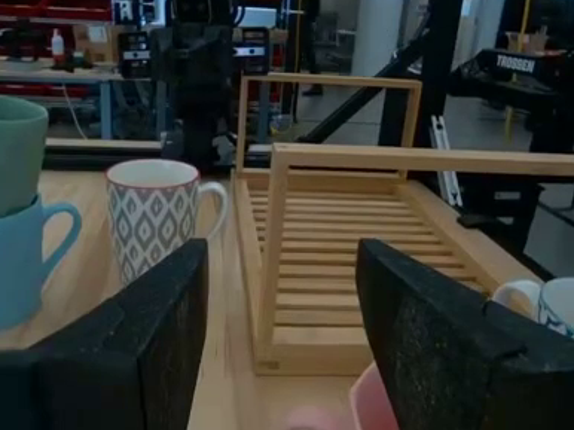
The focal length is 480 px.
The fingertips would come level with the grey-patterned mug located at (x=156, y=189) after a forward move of 283mm.
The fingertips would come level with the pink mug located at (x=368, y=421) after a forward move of 78mm.
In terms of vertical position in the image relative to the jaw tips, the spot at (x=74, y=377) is further down.
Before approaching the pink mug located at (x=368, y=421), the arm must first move 47mm to the right and 129mm down.
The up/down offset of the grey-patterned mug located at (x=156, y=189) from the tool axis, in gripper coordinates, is 90mm down.
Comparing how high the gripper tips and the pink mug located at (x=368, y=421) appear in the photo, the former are higher.
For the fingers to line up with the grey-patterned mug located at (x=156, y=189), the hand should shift 87mm to the left.
